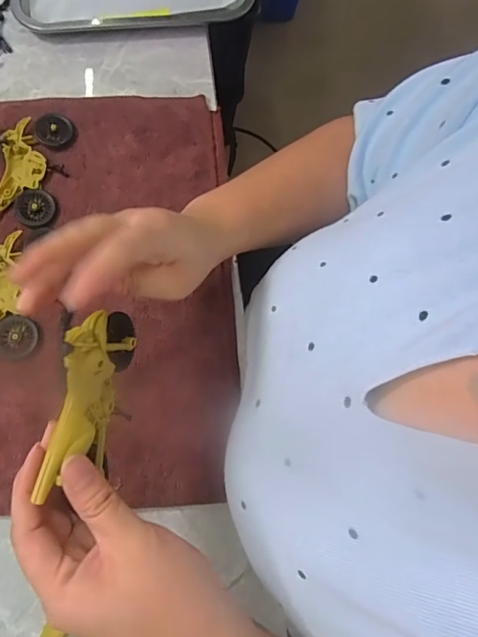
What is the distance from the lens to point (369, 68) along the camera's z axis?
1802 mm

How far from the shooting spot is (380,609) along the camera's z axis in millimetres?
213

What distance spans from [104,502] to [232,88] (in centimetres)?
107.8

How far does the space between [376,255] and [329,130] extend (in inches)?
7.33

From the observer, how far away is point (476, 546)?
0.631 ft

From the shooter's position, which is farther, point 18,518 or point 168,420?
point 168,420

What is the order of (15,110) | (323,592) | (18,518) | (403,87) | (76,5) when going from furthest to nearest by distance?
1. (76,5)
2. (15,110)
3. (403,87)
4. (323,592)
5. (18,518)

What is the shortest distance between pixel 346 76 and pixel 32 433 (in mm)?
1853

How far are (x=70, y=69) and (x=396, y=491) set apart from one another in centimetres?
49.5

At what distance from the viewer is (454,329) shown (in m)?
0.22

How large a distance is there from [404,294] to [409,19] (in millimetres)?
1938

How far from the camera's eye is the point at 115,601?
200 millimetres

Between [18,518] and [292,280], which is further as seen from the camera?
[292,280]

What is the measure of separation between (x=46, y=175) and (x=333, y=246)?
0.910 feet

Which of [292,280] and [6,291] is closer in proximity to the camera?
[292,280]

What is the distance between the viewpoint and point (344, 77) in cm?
178.3

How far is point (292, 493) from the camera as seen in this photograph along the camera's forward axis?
0.26m

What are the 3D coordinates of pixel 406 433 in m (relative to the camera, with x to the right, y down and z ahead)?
(0.072, 0.052, 0.221)

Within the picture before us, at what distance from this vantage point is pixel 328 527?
0.777 feet

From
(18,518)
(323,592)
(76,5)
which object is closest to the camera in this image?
(18,518)

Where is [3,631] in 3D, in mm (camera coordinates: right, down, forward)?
(-176, 229, 308)

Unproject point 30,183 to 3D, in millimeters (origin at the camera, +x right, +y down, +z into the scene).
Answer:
(-200, -128, 393)

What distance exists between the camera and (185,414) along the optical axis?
0.37m
